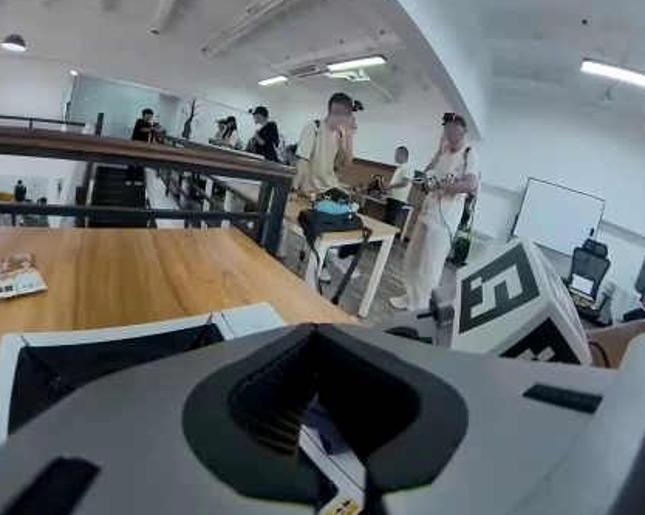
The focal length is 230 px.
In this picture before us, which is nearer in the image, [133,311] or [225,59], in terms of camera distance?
[133,311]

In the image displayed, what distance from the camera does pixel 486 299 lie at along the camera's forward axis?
126 mm

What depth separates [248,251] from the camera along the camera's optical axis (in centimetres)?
66.2

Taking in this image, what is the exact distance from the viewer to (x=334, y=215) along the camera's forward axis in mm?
1165

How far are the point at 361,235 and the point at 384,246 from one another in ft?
1.549

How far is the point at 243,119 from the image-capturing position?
15.067ft

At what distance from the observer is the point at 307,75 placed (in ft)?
11.767

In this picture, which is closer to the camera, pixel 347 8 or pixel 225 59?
pixel 347 8

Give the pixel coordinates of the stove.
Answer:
(8,356)

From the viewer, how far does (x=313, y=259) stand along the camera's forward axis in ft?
3.680

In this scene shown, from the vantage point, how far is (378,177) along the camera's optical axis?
4.201 metres

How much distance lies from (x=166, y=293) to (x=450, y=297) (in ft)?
1.475

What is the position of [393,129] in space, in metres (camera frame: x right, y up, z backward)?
(1.447, 2.479, -4.059)

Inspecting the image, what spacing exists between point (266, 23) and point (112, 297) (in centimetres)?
477.9

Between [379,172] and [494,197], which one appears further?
[379,172]

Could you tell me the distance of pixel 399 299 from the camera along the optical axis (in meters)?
2.232

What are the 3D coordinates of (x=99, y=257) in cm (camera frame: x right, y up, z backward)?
(-47.9, -2.3, -39.0)

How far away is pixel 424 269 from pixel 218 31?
5.549 meters
